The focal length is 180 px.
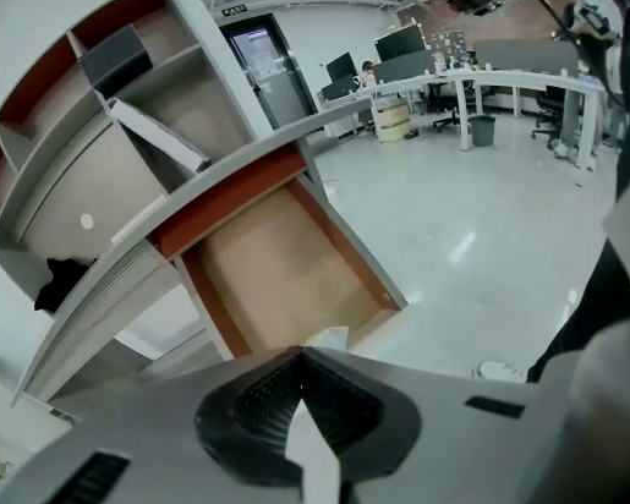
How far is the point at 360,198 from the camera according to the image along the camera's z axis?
1.334m

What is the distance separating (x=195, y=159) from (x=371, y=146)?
2.610 m

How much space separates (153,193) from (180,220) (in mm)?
442

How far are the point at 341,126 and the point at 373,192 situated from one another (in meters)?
2.748

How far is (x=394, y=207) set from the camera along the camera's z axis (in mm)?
1100

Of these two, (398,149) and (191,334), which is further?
(398,149)

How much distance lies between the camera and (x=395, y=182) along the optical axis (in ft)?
4.370

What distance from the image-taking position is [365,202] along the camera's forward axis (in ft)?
4.162

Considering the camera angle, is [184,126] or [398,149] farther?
[398,149]

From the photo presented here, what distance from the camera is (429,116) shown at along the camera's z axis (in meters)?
2.883

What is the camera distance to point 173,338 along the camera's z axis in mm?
609

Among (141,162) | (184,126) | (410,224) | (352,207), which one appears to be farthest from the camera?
(352,207)

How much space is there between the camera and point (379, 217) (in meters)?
1.077

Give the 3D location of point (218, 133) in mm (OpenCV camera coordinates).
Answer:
(-286, -362, 460)

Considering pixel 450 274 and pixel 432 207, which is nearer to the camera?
pixel 450 274

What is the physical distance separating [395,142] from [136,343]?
10.066 ft

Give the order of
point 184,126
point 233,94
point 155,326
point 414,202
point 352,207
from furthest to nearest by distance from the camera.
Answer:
point 352,207 > point 414,202 > point 155,326 > point 184,126 > point 233,94

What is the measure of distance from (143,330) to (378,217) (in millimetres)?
1319

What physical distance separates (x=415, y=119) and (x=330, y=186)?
299.1cm

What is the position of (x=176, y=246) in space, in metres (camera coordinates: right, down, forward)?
(-0.156, -0.007, 0.177)

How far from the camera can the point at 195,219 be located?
0.591 feet

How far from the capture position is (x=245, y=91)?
1.419 ft

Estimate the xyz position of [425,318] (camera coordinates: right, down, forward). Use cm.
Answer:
(36.6, 21.8, 54.9)
